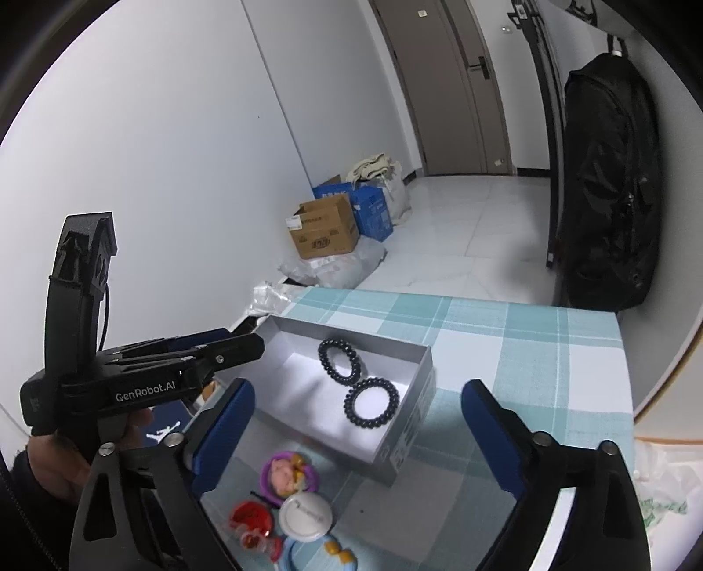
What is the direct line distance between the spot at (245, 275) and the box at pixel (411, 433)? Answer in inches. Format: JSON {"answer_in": 41.6}
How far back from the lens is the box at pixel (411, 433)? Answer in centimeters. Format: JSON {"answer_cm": 18.4}
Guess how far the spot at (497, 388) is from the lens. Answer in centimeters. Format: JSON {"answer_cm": 20.8}
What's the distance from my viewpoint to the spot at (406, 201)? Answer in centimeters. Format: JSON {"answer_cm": 159.3}
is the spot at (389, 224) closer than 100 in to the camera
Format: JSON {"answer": true}
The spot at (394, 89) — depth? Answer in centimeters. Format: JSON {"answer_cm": 180.2}
